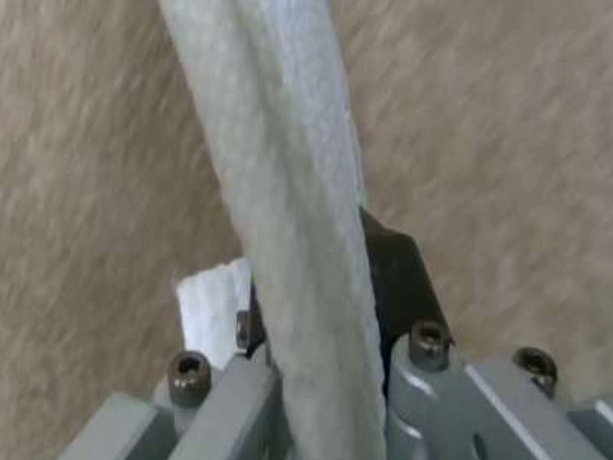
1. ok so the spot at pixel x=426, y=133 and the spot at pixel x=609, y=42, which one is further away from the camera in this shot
the spot at pixel x=609, y=42
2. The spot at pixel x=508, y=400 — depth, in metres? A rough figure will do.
0.08 m
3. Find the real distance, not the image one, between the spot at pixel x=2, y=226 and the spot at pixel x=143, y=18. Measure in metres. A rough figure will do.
0.07 m
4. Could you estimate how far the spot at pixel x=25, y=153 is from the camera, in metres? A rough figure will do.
0.15 m
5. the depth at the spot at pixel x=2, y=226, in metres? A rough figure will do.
0.15 m
